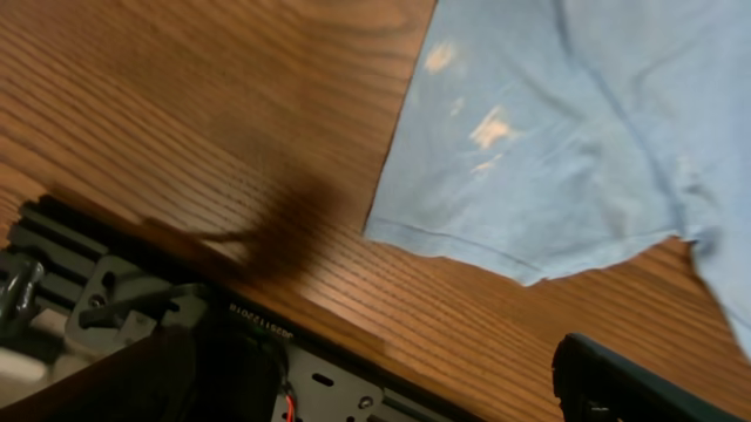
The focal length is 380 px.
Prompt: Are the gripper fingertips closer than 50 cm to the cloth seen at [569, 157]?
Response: yes

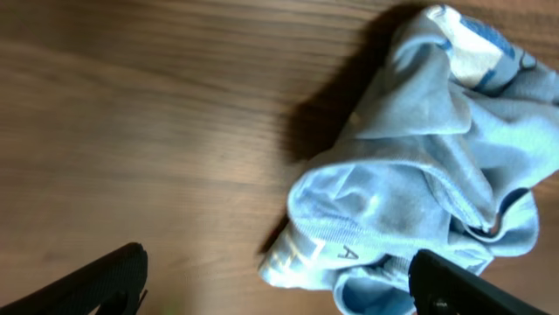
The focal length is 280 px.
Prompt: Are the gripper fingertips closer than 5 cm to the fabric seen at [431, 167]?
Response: no

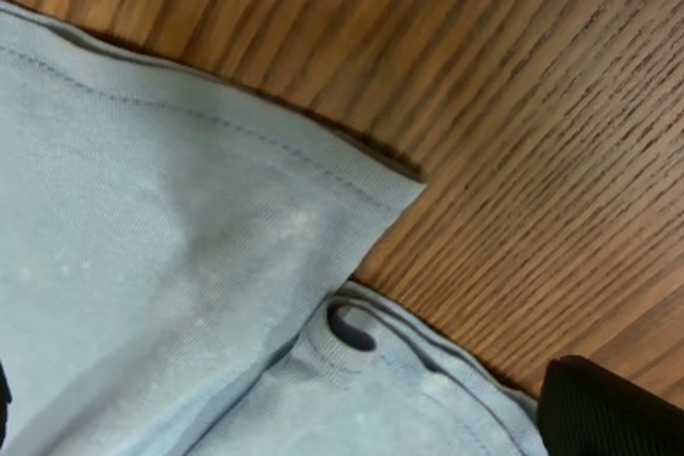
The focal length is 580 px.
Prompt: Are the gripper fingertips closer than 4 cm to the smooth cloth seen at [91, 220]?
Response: no

